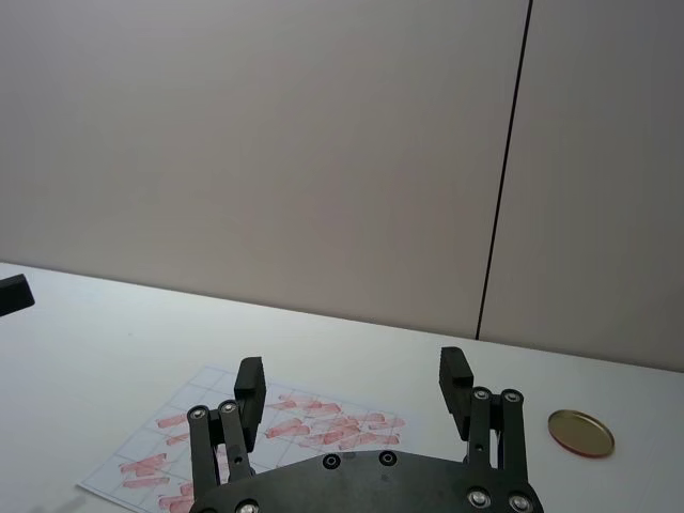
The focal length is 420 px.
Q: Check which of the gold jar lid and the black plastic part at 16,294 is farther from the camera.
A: the gold jar lid
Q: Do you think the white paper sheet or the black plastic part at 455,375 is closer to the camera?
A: the black plastic part
